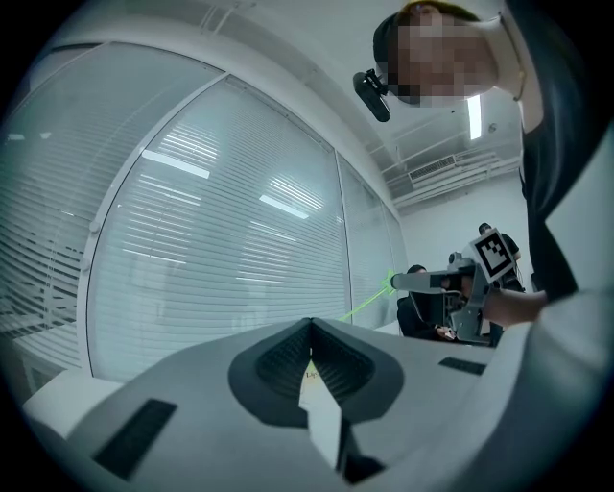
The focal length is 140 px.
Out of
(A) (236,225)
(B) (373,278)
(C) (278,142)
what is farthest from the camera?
(B) (373,278)

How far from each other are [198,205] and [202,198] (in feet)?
0.10

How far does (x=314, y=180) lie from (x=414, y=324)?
1274mm

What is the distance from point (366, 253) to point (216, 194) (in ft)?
3.54

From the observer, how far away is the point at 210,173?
43.9 cm

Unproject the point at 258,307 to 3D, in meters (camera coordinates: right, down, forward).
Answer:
(-0.172, 0.220, 0.472)

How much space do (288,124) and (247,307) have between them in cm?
115.3

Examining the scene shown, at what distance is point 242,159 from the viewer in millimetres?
545

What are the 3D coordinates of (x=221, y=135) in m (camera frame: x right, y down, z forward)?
(-0.376, -0.477, 0.485)

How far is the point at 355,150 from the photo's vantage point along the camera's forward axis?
1.78 m

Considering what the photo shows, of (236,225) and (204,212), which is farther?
(236,225)

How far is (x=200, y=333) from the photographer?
1.068 ft

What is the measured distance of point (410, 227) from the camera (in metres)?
2.64

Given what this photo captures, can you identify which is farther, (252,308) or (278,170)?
(278,170)

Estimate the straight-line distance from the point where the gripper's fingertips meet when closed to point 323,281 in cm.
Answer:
63.5

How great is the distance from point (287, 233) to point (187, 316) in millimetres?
479

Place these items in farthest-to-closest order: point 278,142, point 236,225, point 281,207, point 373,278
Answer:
point 373,278, point 278,142, point 281,207, point 236,225

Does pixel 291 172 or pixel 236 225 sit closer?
pixel 236 225

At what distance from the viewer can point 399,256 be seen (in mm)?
2009

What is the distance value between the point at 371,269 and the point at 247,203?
3.450 feet

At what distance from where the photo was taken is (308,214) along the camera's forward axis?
0.76 m

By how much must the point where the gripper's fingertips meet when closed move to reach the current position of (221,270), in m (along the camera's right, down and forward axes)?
(-0.281, 0.025, 0.305)

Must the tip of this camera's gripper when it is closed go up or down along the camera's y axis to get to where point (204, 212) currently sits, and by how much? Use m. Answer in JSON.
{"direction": "up", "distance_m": 0.160}

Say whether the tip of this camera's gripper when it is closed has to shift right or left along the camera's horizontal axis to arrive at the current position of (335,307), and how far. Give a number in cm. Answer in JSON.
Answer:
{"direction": "right", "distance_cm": 14.2}

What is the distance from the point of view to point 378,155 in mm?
2391

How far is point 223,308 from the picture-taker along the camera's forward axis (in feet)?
1.28

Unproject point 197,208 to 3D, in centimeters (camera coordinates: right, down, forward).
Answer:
(-35.5, -12.1, 39.3)
